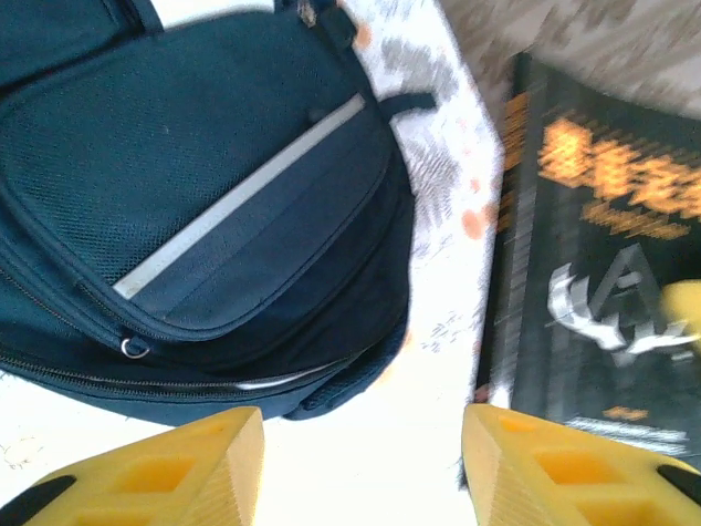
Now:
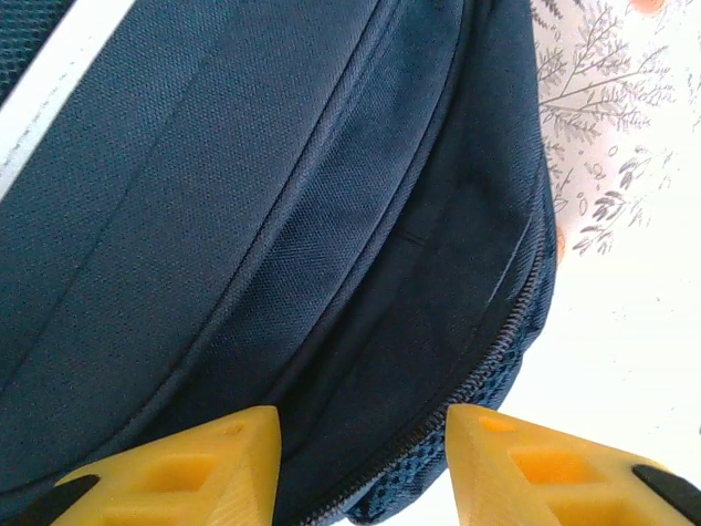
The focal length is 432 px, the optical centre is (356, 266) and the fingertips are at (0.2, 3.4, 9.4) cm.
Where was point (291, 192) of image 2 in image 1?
[311, 261]
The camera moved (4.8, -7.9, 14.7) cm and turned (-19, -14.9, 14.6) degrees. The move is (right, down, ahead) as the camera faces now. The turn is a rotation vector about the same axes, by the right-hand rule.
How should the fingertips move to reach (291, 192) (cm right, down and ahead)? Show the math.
Same point in image 1: (311, 261)
Lens distortion: small
Corrected for the turn = (311, 261) rotated by (19, 14.9, -14.6) degrees = (405, 110)
Shift in x = 405 − 291 = 114 px
Pixels from centre = 405 − 356 = 49 px
Depth = (focal length × move right − pixels from centre × move ahead) ÷ shift = (432 × 4.8 − 49 × 14.7) ÷ 114 = (2073.6 − 720.3) ÷ 114 = 1353.3 ÷ 114 = 11.9 cm
Right of the camera = (x − centre x) × depth ÷ focal length = (291 − 356) × 11.9 ÷ 432 = -1.8 cm
Down from the camera = (y − centre y) × depth ÷ focal length = (192 − 266) × 11.9 ÷ 432 = -2.0 cm
Offset = (right, down, depth) − fingertips = (-1.8, -2.0, 11.9) − (0.2, 3.4, 9.4) = (-2.0, -5.4, 2.5) cm
Between the fingers? no
